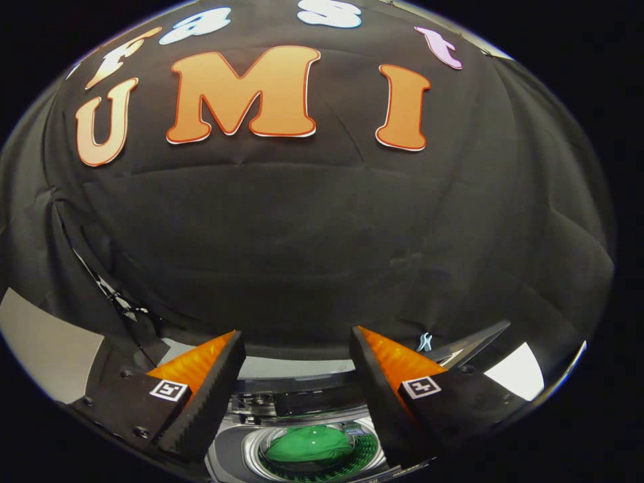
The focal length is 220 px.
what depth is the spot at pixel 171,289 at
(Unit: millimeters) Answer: 671 millimeters
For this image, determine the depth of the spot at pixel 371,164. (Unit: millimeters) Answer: 542 millimeters
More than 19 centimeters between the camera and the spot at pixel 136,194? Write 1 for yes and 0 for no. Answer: 1
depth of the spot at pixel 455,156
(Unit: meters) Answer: 0.561 meters
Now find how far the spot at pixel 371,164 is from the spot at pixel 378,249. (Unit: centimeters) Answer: 29.7 centimeters
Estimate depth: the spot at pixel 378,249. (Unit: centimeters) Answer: 67.9 centimeters
